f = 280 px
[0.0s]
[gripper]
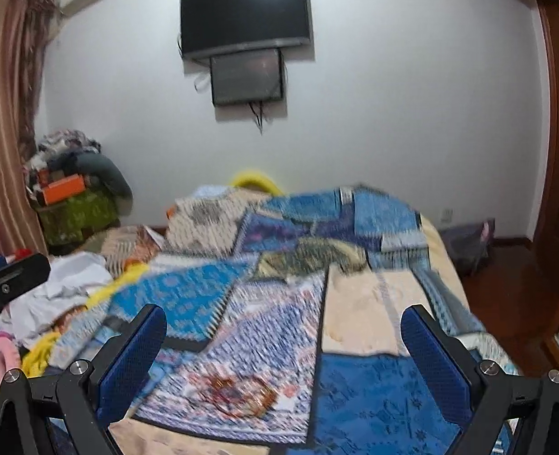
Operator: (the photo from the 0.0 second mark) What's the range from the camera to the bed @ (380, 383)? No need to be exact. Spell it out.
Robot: Twenty-four centimetres
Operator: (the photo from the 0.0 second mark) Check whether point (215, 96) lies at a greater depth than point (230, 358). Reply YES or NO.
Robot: YES
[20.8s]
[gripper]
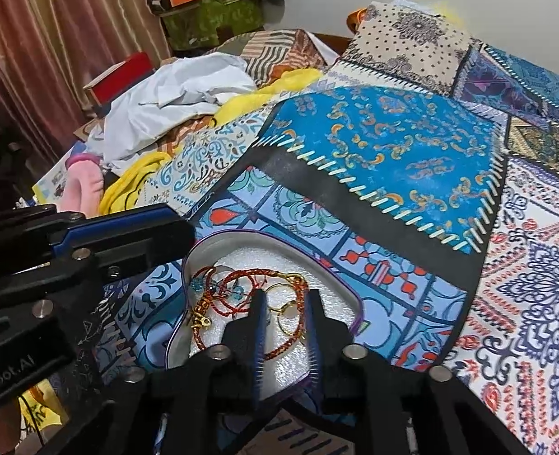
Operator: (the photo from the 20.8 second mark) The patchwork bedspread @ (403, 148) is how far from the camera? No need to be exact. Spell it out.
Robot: Twenty-two centimetres
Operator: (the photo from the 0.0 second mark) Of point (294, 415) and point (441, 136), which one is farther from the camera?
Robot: Point (441, 136)
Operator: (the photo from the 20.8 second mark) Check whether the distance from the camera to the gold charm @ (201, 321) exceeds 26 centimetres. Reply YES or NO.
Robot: NO
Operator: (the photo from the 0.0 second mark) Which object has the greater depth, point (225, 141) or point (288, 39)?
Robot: Point (225, 141)
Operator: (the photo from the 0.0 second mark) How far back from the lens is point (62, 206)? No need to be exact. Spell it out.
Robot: One hundred thirty centimetres
